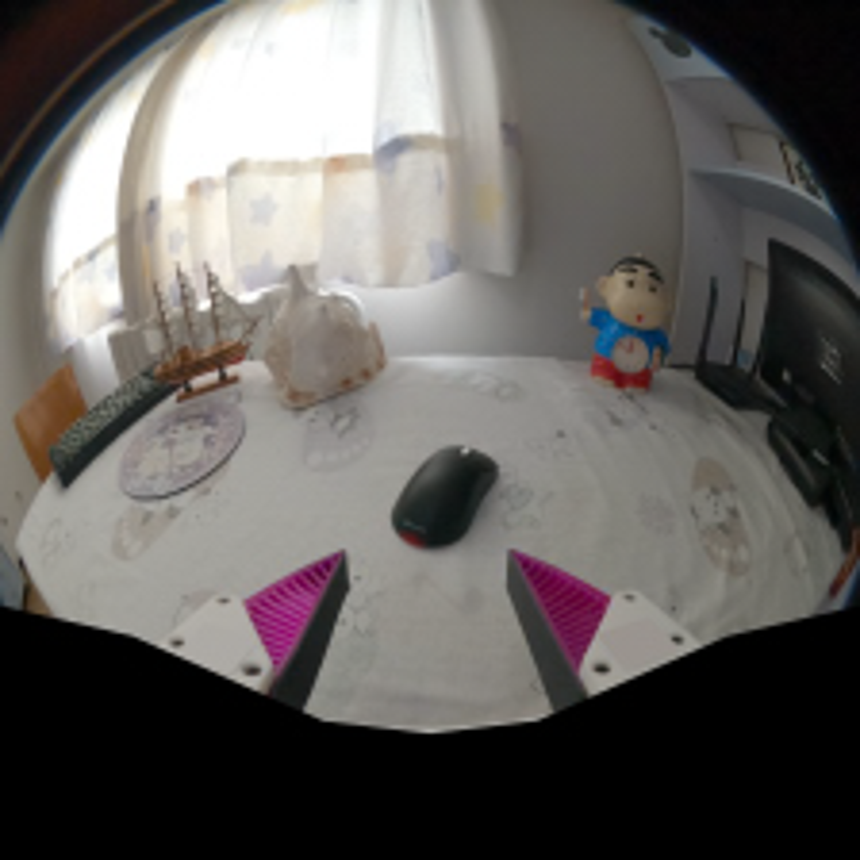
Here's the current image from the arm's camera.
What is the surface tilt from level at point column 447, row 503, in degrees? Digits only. 25
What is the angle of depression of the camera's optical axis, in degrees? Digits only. 35
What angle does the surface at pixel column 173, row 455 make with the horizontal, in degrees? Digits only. 2
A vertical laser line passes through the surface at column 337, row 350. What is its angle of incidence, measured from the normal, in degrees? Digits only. 86
